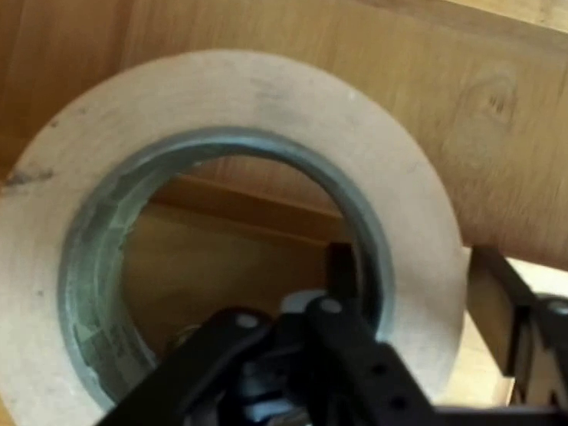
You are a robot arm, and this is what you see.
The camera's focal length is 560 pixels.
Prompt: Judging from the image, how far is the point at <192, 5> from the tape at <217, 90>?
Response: 0.217 metres

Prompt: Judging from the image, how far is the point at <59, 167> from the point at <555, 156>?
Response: 0.298 metres

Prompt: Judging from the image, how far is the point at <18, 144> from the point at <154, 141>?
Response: 0.086 metres

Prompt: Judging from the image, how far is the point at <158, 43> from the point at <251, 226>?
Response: 0.198 metres

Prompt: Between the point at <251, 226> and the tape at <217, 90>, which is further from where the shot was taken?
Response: the point at <251, 226>

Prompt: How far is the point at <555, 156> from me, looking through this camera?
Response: 0.342 metres

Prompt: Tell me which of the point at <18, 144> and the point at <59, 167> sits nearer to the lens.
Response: the point at <59, 167>

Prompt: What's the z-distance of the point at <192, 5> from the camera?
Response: 0.340 metres

